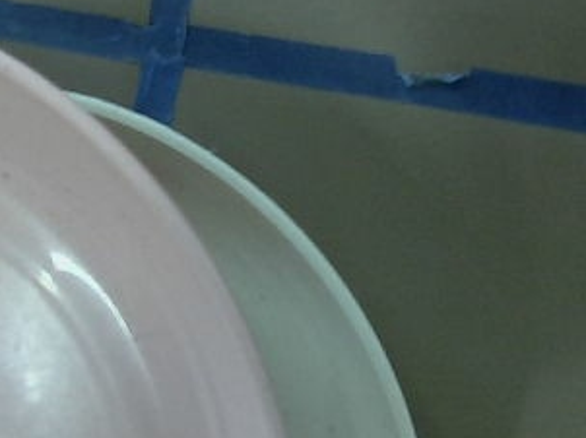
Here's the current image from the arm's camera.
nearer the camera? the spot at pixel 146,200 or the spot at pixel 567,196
the spot at pixel 146,200

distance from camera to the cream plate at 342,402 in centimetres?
20.7 centimetres

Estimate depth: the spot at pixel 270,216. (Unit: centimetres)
21.1 centimetres

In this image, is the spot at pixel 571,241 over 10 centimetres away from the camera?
yes

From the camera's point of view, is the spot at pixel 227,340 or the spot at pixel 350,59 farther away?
the spot at pixel 350,59

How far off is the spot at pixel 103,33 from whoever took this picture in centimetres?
21.6 centimetres

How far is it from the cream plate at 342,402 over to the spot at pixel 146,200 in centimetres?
7.7 centimetres

